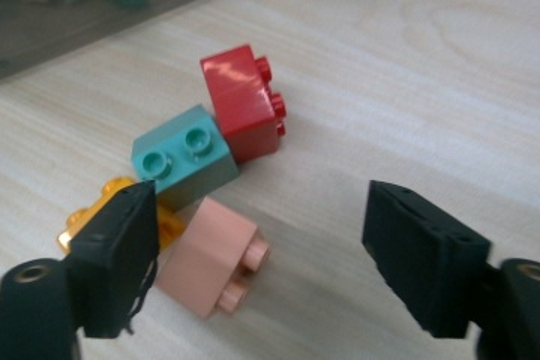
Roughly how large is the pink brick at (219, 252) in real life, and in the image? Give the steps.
Real size ≈ 3.1 cm
Edges: (185, 305), (244, 216)
Size in the image = √((244 − 185)² + (305 − 216)²) = 107 px
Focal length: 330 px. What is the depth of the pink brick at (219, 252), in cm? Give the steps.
Depth = focal length × real size / size in the image = 330 × 3.1 / 107 = 9.6 cm
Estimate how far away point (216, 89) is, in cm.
11.4
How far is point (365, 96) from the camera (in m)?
0.139
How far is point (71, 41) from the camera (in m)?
0.168
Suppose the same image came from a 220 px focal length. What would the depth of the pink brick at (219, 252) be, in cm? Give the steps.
Depth = focal length × real size / size in the image = 220 × 3.1 / 107 = 6.4 cm
